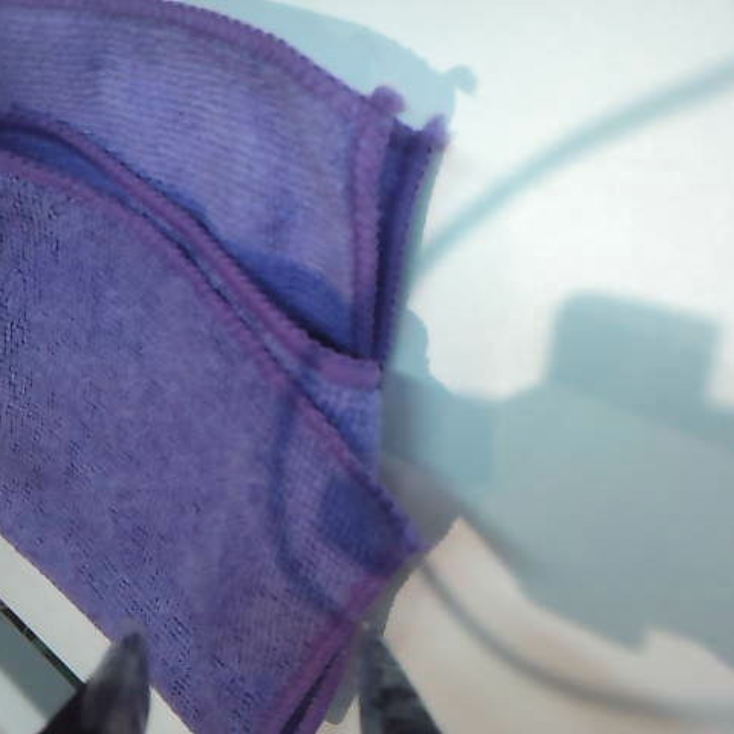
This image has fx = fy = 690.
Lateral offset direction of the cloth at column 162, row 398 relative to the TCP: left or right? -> Left
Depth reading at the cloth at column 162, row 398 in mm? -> 168 mm
